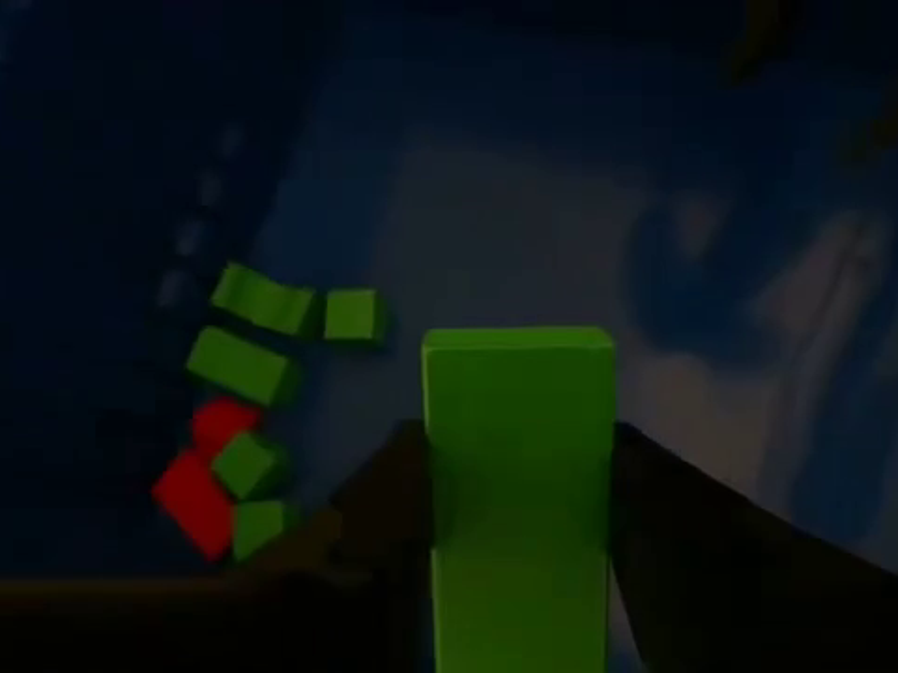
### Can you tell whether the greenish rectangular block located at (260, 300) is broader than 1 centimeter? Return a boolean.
true

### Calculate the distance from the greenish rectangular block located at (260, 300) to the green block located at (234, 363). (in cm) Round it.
5 centimeters

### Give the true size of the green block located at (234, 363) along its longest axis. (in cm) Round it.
6 centimeters

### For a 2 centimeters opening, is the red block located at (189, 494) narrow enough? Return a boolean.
false

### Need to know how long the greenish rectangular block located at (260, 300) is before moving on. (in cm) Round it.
6 centimeters

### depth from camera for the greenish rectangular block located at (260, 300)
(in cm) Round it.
38 centimeters

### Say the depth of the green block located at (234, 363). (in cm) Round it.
35 centimeters

